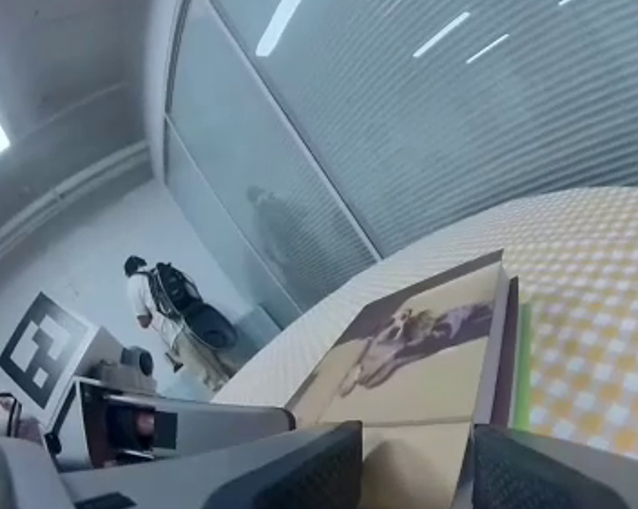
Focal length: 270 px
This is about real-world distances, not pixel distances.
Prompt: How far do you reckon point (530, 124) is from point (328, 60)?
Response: It's about 63.3 centimetres.

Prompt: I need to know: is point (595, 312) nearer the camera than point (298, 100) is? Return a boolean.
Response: True

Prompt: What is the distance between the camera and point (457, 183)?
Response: It's about 69.3 centimetres away.

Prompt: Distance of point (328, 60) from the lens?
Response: 81.4 centimetres or so.

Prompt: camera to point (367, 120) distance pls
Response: Roughly 82.4 centimetres.

